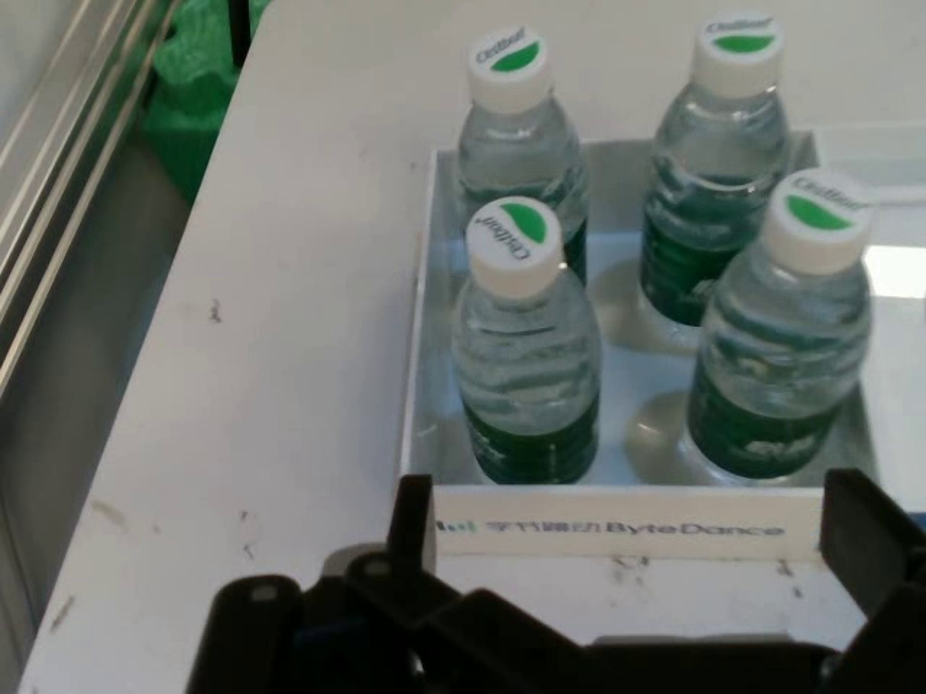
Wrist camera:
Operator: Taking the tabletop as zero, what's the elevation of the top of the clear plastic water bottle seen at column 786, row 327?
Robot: 190 millimetres
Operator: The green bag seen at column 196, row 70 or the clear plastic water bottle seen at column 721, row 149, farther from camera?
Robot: The green bag
